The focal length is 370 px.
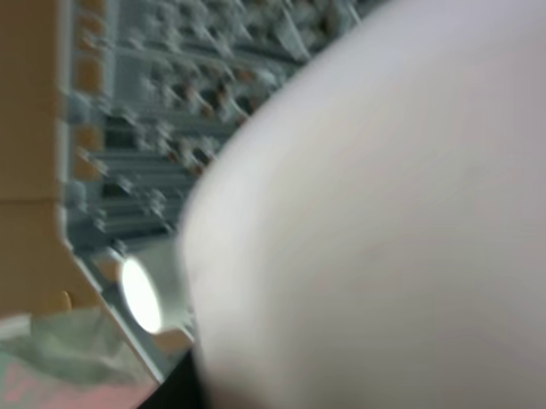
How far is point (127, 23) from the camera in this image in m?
0.381

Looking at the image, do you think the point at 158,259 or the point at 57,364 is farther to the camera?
the point at 57,364

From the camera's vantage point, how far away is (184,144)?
1.177ft

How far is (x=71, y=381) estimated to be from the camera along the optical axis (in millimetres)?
664

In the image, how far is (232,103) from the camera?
0.995 ft

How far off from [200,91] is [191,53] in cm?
3.7

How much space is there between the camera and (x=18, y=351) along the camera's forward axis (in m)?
0.600

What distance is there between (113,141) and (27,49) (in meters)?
0.222

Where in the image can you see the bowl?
(405, 205)

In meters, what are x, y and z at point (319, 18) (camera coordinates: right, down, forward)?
(0.029, -0.118, 0.236)

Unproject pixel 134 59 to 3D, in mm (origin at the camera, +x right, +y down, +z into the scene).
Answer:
(-150, -157, 392)

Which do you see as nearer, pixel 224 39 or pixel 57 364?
pixel 224 39

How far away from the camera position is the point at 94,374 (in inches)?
27.11

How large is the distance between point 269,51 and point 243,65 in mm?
28

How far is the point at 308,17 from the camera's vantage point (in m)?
0.239

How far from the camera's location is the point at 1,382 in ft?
1.943

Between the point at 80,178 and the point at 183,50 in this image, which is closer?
the point at 183,50

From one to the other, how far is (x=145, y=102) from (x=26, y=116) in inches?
9.15
